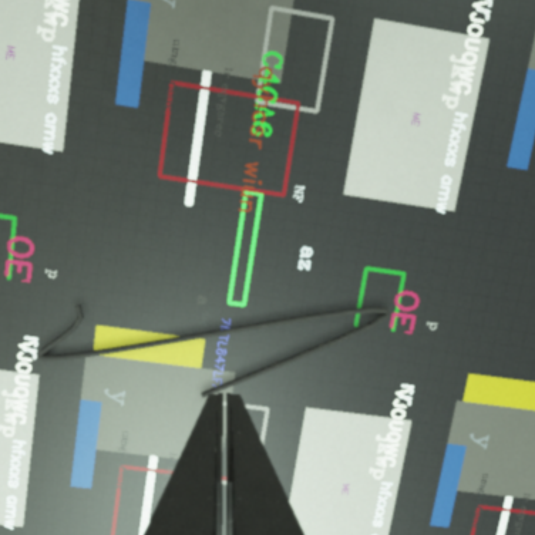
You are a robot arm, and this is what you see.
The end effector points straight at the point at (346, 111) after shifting 68 mm to the right and 105 mm up.
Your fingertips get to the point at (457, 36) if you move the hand 129 mm to the right, 146 mm up and 134 mm forward.
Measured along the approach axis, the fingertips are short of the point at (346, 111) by 128 mm.
